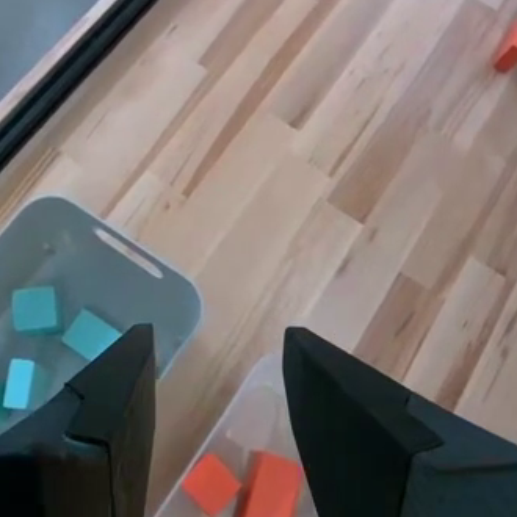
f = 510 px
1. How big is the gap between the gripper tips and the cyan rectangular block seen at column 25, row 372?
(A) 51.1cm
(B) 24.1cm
(B) 24.1cm
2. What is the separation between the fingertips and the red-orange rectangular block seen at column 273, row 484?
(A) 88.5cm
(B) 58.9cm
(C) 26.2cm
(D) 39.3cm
(C) 26.2cm
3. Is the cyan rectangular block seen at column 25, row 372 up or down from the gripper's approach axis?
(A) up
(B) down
(B) down
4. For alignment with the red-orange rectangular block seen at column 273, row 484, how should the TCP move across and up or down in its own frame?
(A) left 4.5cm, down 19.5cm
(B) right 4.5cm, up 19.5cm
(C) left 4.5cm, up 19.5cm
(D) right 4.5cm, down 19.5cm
(D) right 4.5cm, down 19.5cm
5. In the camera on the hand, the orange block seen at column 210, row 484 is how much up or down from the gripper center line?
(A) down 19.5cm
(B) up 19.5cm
(A) down 19.5cm
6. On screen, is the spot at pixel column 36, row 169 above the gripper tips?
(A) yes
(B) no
(A) yes
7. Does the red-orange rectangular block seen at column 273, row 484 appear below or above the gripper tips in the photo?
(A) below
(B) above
(A) below
